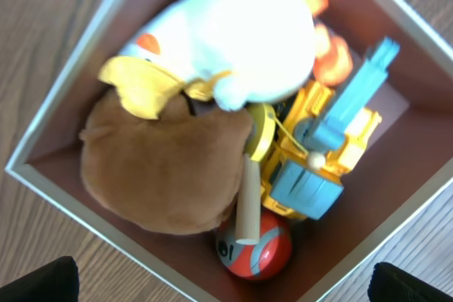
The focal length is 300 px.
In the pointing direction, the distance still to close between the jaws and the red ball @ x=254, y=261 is 0.089 m.
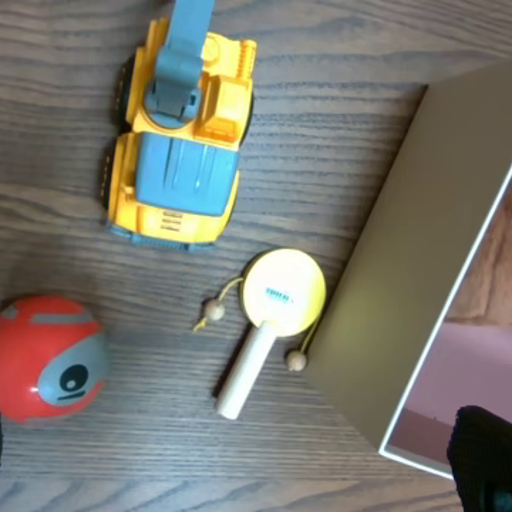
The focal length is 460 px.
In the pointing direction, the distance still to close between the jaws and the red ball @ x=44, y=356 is 0.083 m.
